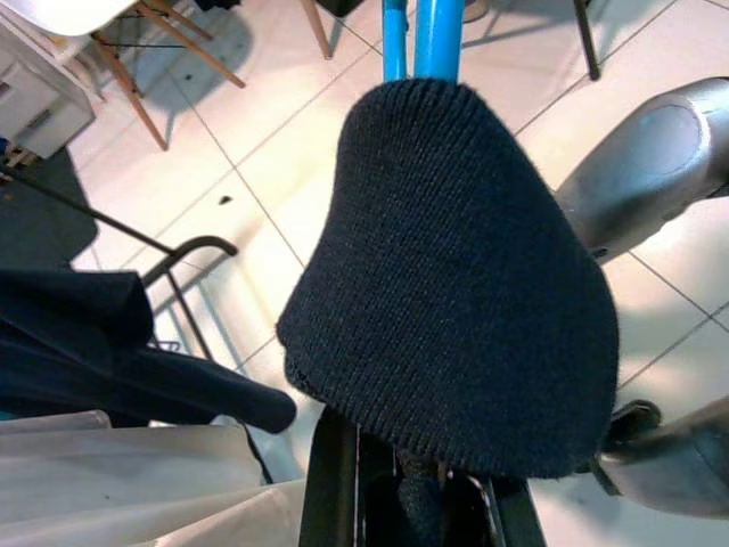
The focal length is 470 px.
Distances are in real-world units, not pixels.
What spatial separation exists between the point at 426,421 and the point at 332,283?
24mm

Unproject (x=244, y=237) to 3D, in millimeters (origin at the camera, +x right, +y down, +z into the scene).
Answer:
(-338, -98, 1278)

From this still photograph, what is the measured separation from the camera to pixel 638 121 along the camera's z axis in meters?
0.356

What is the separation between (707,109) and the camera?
31.3cm

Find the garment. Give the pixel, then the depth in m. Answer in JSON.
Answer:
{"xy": [456, 285], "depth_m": 0.064}

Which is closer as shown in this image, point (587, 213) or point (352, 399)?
point (352, 399)

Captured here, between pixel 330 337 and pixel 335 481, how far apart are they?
20 mm

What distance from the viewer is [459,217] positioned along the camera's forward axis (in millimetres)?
64

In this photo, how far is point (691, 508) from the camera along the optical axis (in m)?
0.412

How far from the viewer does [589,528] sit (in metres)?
0.755

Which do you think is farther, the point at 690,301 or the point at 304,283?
the point at 690,301

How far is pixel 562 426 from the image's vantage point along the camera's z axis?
0.078 meters

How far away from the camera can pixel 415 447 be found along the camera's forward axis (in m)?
0.062

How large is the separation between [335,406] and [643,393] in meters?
0.908

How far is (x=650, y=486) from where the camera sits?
0.459m

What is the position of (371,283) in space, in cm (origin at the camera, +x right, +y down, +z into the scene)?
(0.1, 0.1, 6.6)

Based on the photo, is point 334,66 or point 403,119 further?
point 334,66
